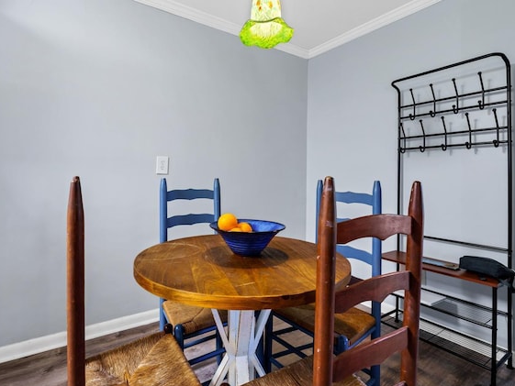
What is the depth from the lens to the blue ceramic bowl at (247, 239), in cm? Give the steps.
Opposite edges: (210, 226), (285, 226)
Real span across the view ≈ 27.0 cm
Span in pixels = 285 − 210 = 75 px
Focal length ≈ 300 px
Distance from the camera = focal length × real span / span in pixels = 300 × 27.0 / 75 = 108.0 cm
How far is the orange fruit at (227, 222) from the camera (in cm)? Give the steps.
Opposite edges: (217, 222), (238, 222)
Real span across the view ≈ 7.9 cm
Span in pixels = 238 − 217 = 21 px
Distance from the camera = focal length × real span / span in pixels = 300 × 7.9 / 21 = 112.9 cm
